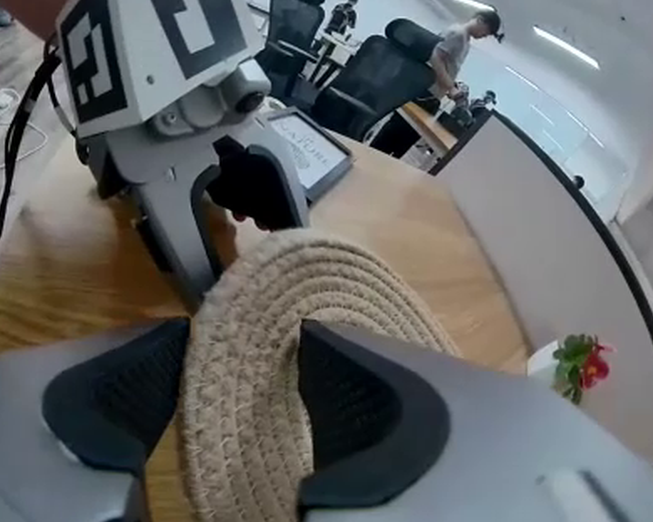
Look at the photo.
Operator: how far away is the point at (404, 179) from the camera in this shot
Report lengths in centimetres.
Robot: 54.5 cm
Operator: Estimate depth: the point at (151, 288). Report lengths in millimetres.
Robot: 149 mm
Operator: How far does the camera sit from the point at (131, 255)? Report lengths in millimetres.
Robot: 147 mm
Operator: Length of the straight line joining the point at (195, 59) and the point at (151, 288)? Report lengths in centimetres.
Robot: 14.8 cm
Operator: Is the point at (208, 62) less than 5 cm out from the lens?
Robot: No
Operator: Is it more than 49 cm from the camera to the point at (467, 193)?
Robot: Yes
